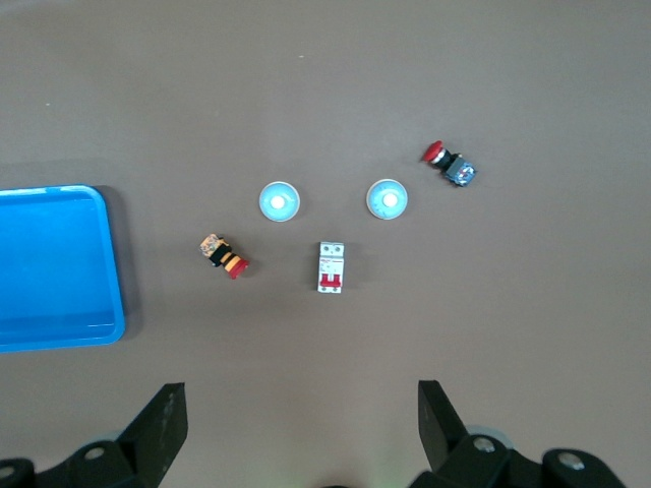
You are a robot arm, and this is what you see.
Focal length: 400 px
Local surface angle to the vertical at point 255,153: 90 degrees
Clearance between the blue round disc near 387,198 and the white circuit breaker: 0.07 meters
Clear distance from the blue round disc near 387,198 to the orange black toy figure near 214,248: 0.21 meters
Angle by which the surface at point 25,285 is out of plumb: 89 degrees
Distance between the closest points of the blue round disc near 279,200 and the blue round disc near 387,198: 0.10 meters
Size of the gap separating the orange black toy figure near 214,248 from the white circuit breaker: 0.12 meters
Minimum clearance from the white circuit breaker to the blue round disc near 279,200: 0.06 meters
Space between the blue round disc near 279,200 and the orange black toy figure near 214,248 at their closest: 0.08 meters
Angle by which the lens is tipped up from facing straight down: 9 degrees
